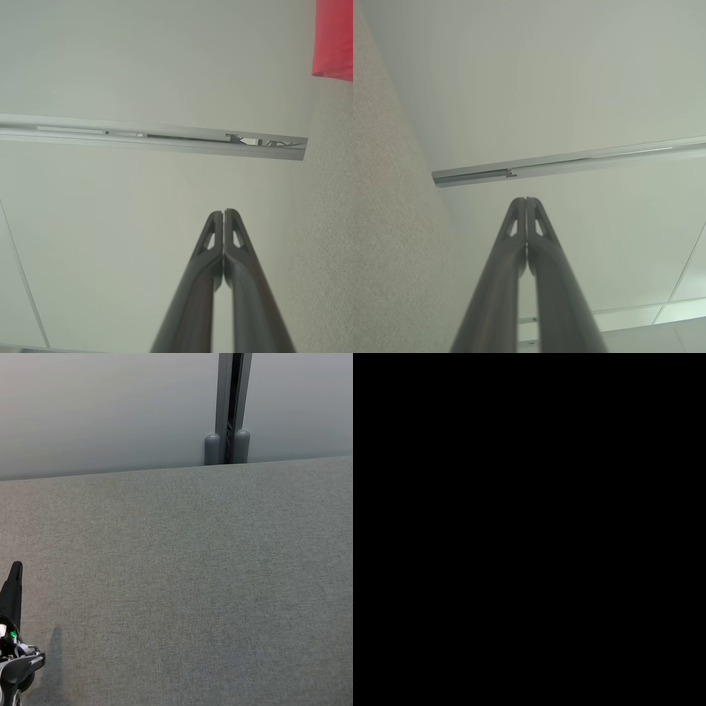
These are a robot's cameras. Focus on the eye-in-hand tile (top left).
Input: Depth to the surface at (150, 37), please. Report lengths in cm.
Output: approximately 66.2 cm
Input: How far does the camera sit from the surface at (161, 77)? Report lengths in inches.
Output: approximately 27.1 in
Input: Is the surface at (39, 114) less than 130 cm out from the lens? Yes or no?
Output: yes
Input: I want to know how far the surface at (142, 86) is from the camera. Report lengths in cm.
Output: approximately 70.4 cm
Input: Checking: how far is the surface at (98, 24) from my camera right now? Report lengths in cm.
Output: approximately 67.8 cm
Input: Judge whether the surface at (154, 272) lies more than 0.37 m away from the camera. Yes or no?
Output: yes
